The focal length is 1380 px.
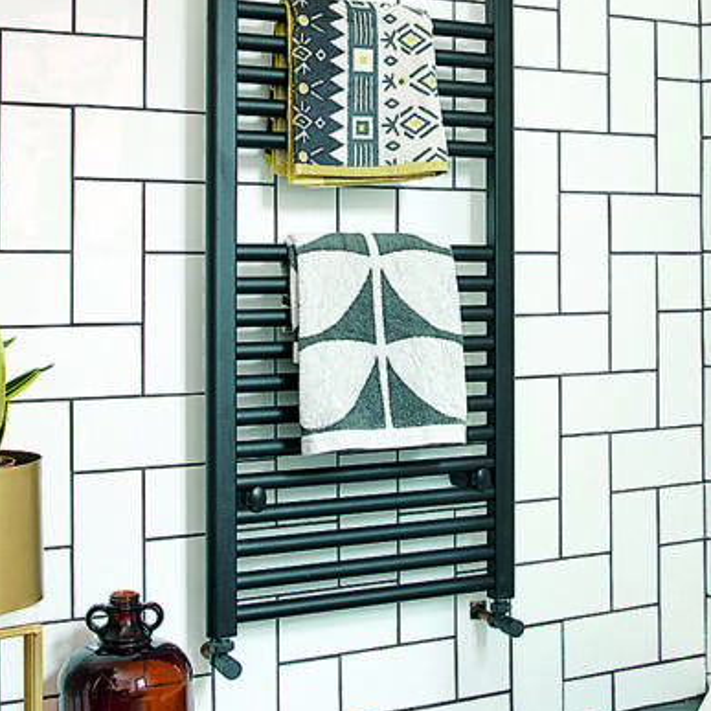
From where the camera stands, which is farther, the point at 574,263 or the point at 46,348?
the point at 574,263

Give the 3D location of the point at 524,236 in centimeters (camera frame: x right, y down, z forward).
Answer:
(30, -21, 243)

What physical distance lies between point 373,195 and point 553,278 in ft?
1.27

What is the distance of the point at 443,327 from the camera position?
2185 mm

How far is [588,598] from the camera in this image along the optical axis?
2.50 meters

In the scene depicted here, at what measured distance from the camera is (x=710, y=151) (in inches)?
103

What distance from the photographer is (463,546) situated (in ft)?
7.61

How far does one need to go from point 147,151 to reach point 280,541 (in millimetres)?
629

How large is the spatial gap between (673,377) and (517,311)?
15.1 inches

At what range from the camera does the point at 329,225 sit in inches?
88.7

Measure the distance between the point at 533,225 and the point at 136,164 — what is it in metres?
0.72

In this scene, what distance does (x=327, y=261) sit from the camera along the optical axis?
2125 millimetres

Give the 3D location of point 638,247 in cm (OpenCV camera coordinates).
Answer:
(53, -20, 255)

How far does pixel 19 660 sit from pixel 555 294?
3.59ft

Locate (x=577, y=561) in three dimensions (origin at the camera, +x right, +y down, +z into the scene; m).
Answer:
(0.41, 0.38, 2.49)

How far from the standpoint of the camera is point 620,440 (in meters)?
2.53

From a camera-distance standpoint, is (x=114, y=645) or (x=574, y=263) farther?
(x=574, y=263)

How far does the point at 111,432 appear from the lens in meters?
2.11

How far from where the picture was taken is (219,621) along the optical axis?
2.08 m

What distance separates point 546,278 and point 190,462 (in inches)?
28.7

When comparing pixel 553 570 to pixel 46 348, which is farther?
pixel 553 570
